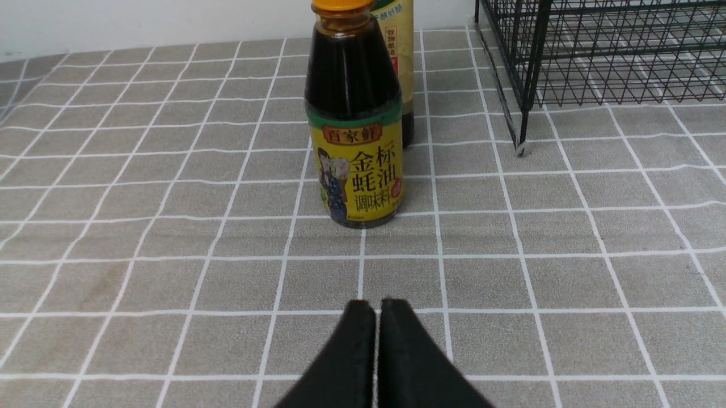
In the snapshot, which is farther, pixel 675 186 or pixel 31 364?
pixel 675 186

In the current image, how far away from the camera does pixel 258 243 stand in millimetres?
319

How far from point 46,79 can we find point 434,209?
43.0 cm

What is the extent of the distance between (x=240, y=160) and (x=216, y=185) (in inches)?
1.23

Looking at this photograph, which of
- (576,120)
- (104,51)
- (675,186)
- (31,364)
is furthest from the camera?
(104,51)

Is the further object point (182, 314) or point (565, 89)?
point (565, 89)

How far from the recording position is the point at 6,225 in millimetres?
347

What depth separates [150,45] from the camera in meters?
0.562

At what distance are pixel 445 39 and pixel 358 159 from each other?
0.941 ft

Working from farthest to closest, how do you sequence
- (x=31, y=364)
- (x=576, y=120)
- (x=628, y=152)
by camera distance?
(x=576, y=120), (x=628, y=152), (x=31, y=364)

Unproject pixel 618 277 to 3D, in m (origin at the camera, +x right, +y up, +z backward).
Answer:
(0.140, -0.037, -0.284)

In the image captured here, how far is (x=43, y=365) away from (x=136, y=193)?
0.137 metres

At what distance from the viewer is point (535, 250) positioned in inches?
11.86

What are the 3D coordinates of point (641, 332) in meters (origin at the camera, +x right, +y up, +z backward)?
(0.138, -0.061, -0.258)

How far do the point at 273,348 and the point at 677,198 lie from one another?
26.7 centimetres

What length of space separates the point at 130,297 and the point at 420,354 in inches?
9.81

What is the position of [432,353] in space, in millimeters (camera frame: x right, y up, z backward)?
(12, -25, -90)

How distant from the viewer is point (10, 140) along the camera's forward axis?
432 millimetres

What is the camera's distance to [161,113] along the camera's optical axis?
449 millimetres

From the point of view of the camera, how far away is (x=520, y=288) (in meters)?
0.282

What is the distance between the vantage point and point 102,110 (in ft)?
1.508

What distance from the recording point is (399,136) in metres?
0.297

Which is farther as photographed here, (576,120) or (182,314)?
(576,120)
